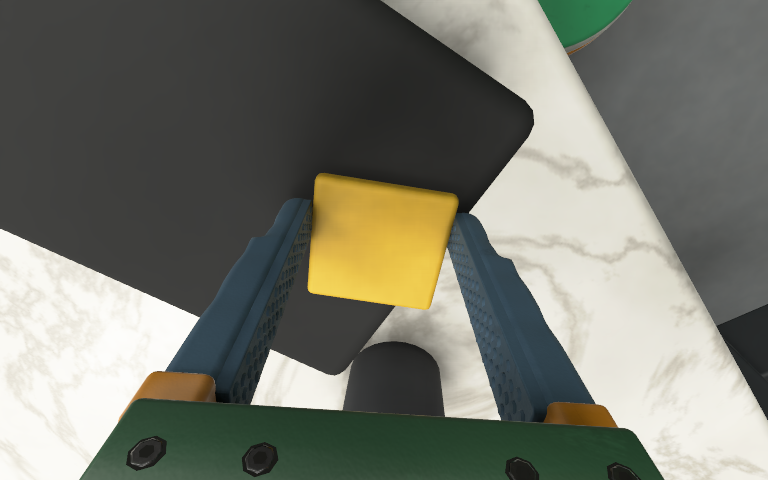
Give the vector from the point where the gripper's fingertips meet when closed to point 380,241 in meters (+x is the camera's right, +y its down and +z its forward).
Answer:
(0.000, 0.008, -0.003)

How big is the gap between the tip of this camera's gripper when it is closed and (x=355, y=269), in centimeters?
2.4

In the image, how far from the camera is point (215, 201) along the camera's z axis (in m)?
0.171

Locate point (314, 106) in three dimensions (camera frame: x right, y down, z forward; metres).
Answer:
(-0.027, -0.052, 0.148)

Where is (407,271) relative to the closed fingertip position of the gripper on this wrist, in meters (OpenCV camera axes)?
(0.012, 0.022, 0.005)

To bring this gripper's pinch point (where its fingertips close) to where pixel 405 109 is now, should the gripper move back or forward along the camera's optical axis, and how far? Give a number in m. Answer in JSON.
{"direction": "back", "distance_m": 0.021}

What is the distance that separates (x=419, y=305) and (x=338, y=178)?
7.2 centimetres

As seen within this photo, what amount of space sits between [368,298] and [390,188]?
0.184ft

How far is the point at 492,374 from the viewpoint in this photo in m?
0.103

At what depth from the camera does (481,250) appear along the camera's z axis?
13.5 cm

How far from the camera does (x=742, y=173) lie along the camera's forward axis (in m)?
1.057

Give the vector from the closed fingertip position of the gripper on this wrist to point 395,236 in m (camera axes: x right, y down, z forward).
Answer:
(0.006, 0.006, -0.004)

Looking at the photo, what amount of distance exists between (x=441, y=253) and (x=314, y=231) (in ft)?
0.184

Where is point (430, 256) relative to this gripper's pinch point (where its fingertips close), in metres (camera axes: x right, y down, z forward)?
(0.022, 0.015, 0.000)

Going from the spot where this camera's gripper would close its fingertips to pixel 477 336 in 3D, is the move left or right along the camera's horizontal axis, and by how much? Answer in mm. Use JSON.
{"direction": "right", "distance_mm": 29}

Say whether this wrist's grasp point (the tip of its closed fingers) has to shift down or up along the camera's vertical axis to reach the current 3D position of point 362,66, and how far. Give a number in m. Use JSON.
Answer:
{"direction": "up", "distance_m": 0.056}

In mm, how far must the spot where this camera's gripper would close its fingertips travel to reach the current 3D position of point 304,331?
79

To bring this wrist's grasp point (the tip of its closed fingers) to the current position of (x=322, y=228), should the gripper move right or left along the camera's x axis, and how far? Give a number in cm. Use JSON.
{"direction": "left", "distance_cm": 2.5}

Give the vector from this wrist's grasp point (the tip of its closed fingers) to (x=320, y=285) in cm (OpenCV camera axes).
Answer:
(-2.9, 2.9, 1.0)

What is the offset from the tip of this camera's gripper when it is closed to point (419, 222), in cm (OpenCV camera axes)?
(1.6, 0.0, -0.8)
